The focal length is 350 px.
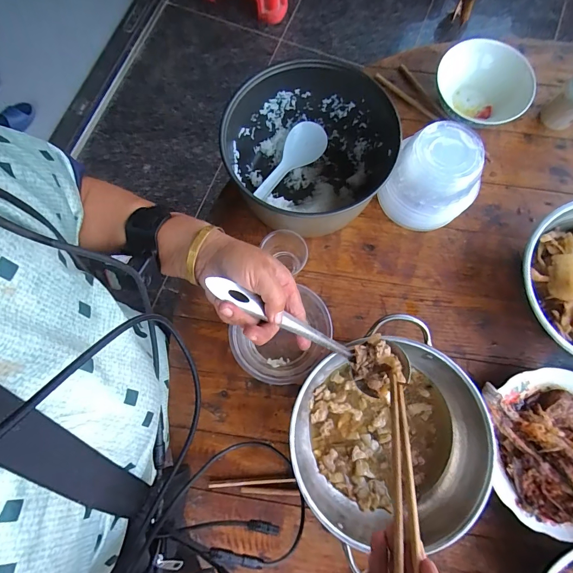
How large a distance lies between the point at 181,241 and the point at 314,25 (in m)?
1.70

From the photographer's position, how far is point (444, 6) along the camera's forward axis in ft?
5.45

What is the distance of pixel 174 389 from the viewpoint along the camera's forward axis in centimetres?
50.5

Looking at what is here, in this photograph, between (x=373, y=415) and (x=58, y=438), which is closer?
(x=58, y=438)

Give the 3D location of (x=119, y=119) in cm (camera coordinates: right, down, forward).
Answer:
(-64.5, -64.5, 133.9)

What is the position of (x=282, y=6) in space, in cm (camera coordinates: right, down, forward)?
(-1.5, -120.2, 149.4)

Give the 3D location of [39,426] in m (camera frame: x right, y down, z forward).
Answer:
(-0.151, 0.086, 0.214)

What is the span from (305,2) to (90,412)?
76.11 inches

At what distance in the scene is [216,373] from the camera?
0.51m

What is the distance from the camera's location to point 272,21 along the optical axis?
5.149 feet

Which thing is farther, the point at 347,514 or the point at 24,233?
the point at 347,514

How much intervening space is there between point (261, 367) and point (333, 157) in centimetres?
36.0

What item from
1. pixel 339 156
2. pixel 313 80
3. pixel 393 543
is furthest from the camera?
pixel 339 156

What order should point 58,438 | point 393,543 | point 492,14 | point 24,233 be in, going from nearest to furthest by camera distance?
point 24,233, point 58,438, point 393,543, point 492,14

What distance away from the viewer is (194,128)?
1.35 metres

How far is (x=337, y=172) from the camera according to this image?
0.57 m

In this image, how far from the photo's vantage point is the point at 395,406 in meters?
0.34

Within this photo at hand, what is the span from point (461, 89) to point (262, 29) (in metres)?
1.41

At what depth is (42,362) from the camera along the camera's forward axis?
8.34 inches

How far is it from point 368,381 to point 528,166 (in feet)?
1.57

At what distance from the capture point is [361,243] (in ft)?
1.83

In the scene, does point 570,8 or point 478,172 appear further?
point 570,8

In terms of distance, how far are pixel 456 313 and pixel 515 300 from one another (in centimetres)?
9.4
